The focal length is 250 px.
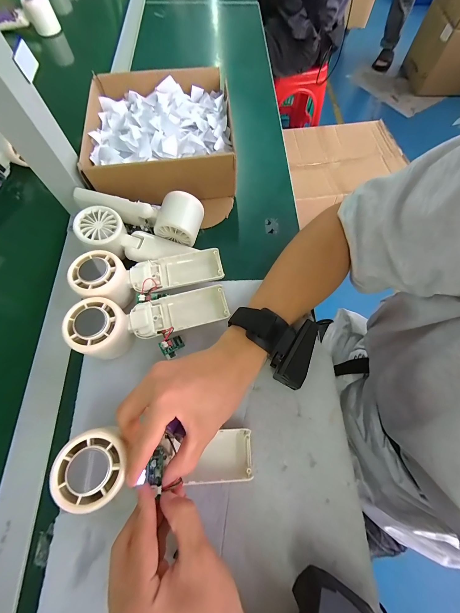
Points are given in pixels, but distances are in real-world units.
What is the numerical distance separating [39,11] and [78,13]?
1.42 metres

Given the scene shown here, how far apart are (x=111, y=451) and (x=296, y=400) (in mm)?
182

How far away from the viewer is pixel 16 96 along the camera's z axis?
231 mm

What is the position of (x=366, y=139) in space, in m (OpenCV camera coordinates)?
(0.566, -0.695, 1.000)

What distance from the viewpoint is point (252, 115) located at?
49.1 centimetres

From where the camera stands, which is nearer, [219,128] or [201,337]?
[201,337]

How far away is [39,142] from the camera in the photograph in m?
0.27

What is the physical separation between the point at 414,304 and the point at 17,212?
607 mm

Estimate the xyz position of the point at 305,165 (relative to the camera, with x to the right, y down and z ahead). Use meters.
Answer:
(0.312, -0.584, 1.000)

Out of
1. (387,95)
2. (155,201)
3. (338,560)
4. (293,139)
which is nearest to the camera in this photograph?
(338,560)

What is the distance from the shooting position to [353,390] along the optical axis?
1.304ft

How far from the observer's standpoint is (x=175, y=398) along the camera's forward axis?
0.19 meters

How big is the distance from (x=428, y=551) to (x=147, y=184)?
0.64 m

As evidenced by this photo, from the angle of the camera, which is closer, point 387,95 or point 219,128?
point 219,128

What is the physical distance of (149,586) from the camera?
0.512 ft

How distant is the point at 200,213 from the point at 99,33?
7.034 feet

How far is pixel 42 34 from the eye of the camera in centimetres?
56.8

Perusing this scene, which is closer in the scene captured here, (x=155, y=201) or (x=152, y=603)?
(x=152, y=603)

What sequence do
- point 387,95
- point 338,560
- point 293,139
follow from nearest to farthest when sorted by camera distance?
point 338,560 < point 293,139 < point 387,95

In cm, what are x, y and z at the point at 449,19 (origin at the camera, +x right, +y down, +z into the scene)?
(128.2, -167.9, 138.2)

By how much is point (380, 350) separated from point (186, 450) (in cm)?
26.2

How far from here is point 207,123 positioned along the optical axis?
36.1cm

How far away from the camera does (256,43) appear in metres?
0.70
